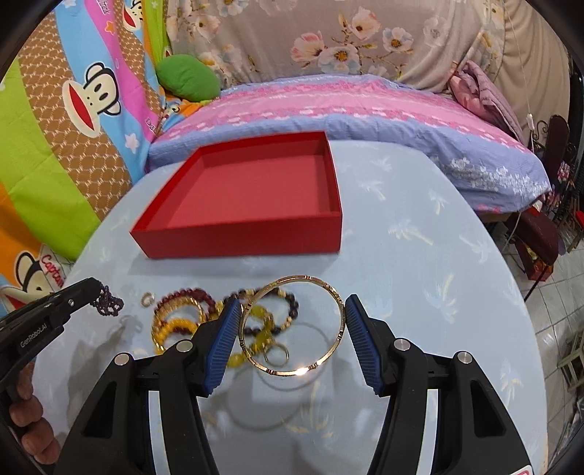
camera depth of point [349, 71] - 0.914 m
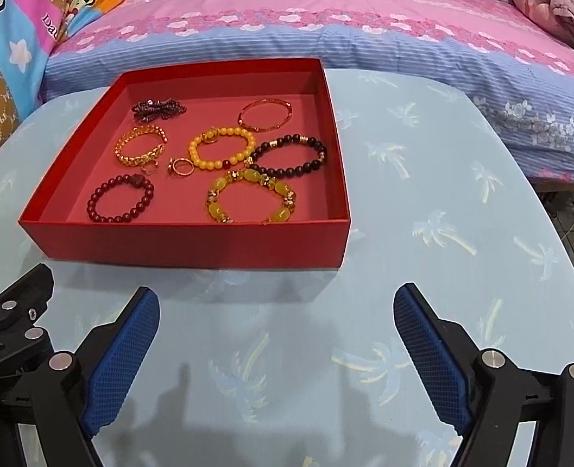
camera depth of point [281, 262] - 0.222 m
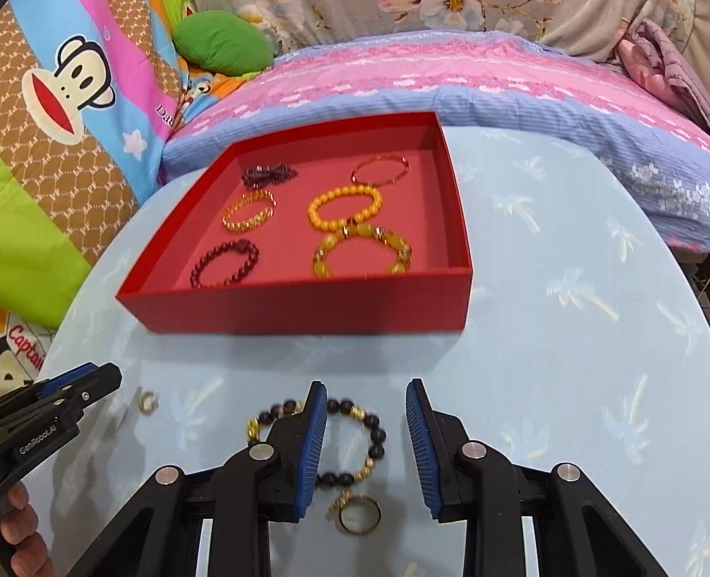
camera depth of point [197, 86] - 0.634 m
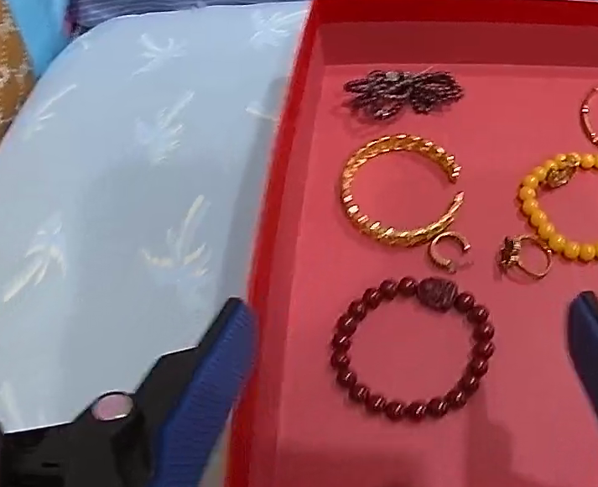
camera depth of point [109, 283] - 0.240 m
